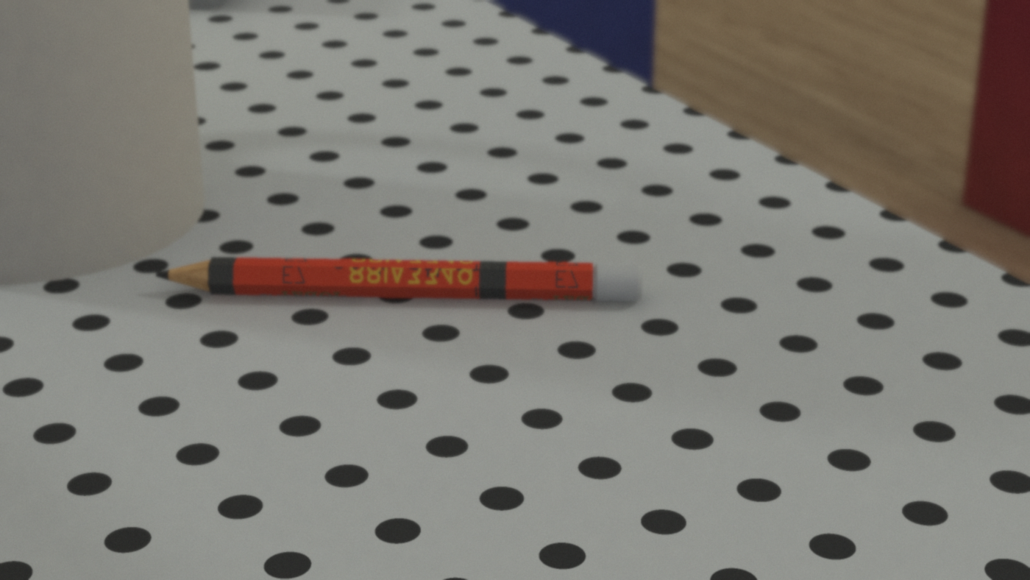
[request] what's the real distance the pencil @ (412,278) to pixel (198,65)
(Unit: metres)
[reply] Approx. 0.179 m
[request] Depth reading at the pencil @ (412,278) in metres?
[reply] Approx. 0.403 m
[request] Determine whether pixel (198,65) is located at a distance greater than 0.2 m from the camera.
[reply] Yes
[request] Does pixel (388,266) sit beyond the 0.68 m mark from the camera?
[reply] No
[request] Work out whether pixel (616,29) or pixel (160,46) is the more distant one.
[reply] Pixel (616,29)
[request] Which is at a greater distance from the camera, pixel (582,269) or pixel (206,126)?
[reply] Pixel (206,126)
